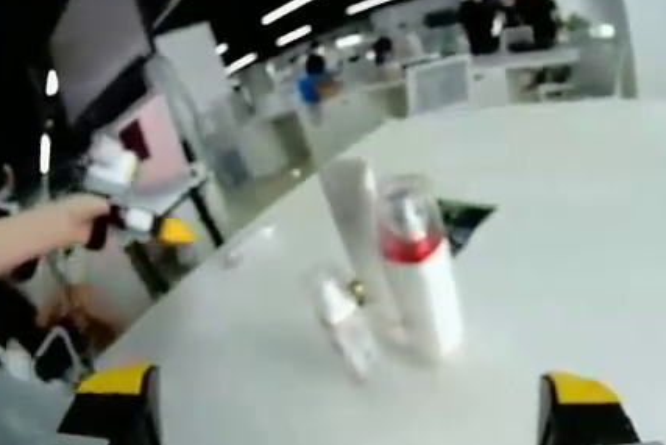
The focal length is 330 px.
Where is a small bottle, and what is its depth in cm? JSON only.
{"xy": [415, 252], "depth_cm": 21.6}
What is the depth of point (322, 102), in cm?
278.4
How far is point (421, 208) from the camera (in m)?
0.21
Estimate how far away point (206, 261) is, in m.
0.63
